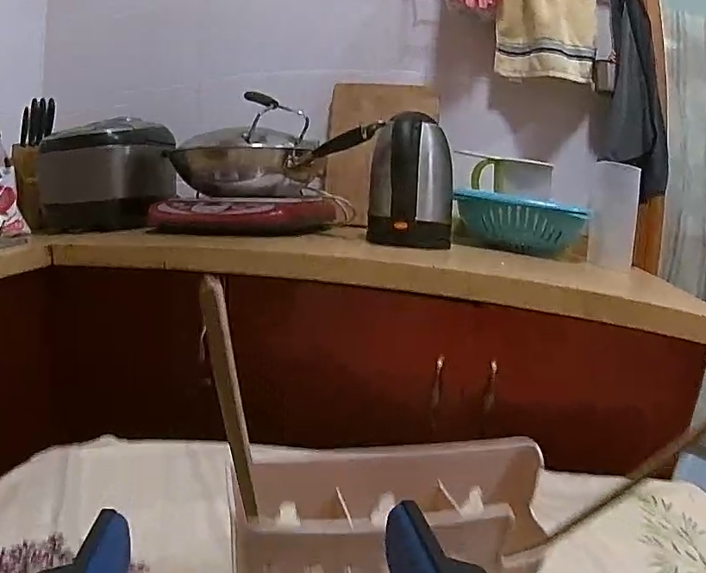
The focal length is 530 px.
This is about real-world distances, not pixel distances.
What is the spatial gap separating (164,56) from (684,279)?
63.18 inches

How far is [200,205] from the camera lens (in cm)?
92.3

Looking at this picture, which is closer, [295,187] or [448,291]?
[448,291]

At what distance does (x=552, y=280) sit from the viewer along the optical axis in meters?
0.71

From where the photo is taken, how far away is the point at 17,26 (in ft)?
4.13

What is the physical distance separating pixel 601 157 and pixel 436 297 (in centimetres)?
67.0

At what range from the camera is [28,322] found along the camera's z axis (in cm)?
79.8

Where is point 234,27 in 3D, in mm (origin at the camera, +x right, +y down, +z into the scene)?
(-280, -708, 1273)

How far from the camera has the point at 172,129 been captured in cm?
135.2

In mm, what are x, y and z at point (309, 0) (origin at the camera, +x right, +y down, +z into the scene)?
(-77, -747, 1224)

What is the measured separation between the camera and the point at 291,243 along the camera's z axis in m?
0.84

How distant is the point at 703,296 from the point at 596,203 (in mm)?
689

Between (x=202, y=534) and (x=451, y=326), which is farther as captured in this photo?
(x=451, y=326)

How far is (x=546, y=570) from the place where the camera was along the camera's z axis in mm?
386

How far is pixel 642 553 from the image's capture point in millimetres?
408

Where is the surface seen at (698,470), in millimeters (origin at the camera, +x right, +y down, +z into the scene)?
(1196, 526, 1422)

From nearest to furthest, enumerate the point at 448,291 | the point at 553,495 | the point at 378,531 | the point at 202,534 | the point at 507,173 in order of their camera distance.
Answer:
1. the point at 378,531
2. the point at 202,534
3. the point at 553,495
4. the point at 448,291
5. the point at 507,173

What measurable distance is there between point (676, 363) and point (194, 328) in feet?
2.42

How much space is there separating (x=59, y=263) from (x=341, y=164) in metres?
0.66

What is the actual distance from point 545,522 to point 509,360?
277 millimetres

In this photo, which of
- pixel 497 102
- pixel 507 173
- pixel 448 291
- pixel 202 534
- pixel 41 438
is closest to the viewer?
pixel 202 534

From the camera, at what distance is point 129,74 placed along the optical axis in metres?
1.35

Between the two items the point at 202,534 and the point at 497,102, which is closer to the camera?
the point at 202,534
